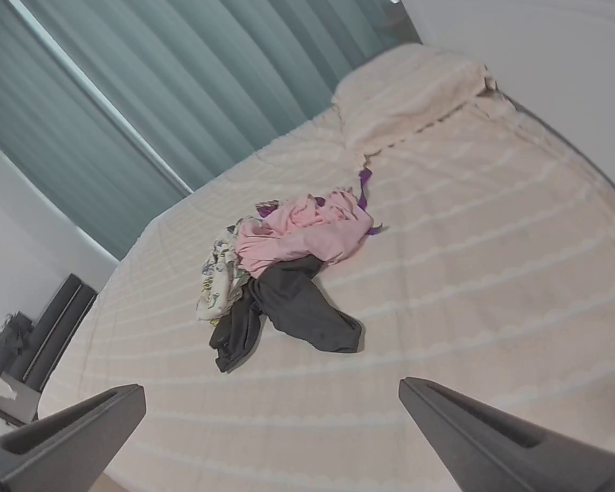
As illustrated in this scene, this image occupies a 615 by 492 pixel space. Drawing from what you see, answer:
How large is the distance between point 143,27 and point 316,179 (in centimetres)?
151.1

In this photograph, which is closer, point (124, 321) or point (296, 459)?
point (296, 459)

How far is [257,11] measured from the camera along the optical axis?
3.907 ft

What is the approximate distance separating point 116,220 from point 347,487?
9.418ft

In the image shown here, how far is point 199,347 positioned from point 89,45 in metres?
2.032

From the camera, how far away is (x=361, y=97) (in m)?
0.796

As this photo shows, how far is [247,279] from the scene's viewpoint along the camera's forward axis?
1.904 ft

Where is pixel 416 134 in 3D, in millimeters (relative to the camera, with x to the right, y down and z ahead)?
(280, -276, 663)

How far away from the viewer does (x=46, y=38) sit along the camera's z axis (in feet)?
3.669

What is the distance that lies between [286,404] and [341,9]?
1673 mm

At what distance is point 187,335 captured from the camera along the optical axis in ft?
2.065

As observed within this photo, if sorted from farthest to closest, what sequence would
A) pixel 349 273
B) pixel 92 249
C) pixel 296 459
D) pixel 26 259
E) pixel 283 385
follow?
pixel 92 249
pixel 26 259
pixel 349 273
pixel 283 385
pixel 296 459

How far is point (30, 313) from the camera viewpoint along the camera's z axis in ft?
6.139

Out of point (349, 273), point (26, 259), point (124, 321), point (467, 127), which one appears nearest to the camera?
point (349, 273)

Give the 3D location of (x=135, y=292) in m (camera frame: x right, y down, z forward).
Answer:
(-0.736, 0.203, 1.053)

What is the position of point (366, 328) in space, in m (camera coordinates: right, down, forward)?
(0.087, 0.120, 0.400)

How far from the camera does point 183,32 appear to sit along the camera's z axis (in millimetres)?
1248

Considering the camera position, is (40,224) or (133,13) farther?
(40,224)

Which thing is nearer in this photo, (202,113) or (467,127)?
(467,127)

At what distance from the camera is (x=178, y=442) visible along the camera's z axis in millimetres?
411

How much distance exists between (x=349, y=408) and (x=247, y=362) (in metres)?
0.217

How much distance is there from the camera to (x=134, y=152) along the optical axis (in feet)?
5.935

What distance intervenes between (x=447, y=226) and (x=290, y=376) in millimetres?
346
